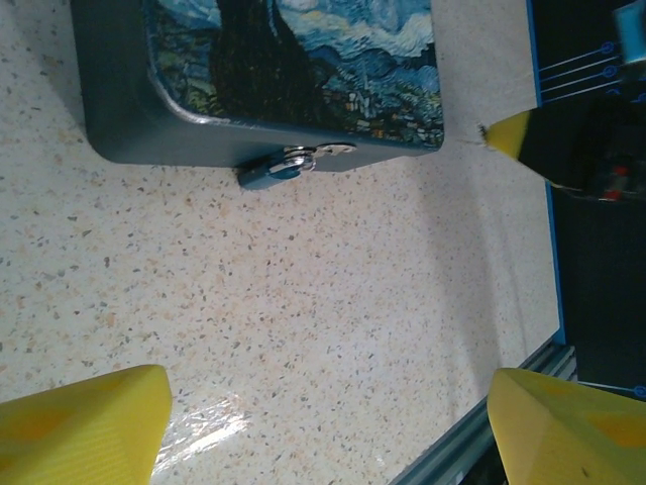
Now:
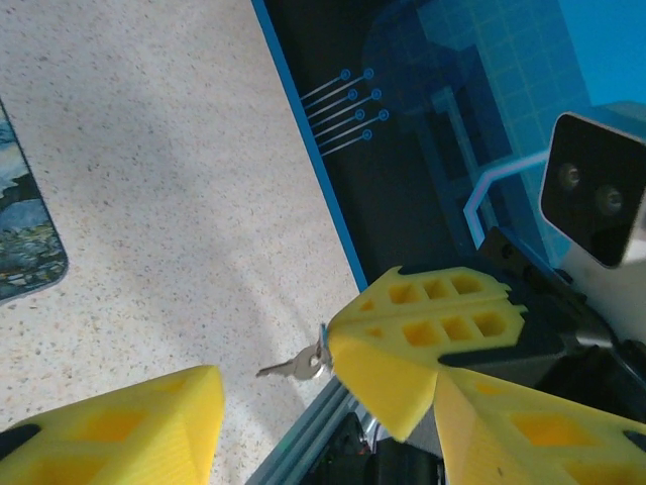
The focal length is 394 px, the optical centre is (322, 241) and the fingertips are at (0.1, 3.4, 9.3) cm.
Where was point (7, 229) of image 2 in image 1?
[420, 86]
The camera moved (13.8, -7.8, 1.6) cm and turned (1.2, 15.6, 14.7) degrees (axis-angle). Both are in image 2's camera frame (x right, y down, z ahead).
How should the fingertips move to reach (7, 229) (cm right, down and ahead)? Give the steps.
In image 1: (420, 86)
Lens distortion: small
Corrected for the turn = (420, 86) rotated by (-1.2, -15.6, -14.7) degrees = (271, 92)
Shift in x = 271 − 7 = 264 px
Pixels from centre = 271 − 322 = -51 px
Depth = (focal length × move right − pixels from centre × move ahead) ÷ shift = (394 × 13.8 − (-51) × 1.6) ÷ 264 = (5437.2 − (-81.6)) ÷ 264 = 5518.8 ÷ 264 = 20.9 cm
Right of the camera ≈ -17.0 cm
Down from the camera ≈ -0.7 cm
Offset = (right, down, depth) − fingertips = (-17.0, -0.7, 20.9) − (0.1, 3.4, 9.3) = (-17.1, -4.1, 11.6) cm
Is that point where the fingertips would close? no
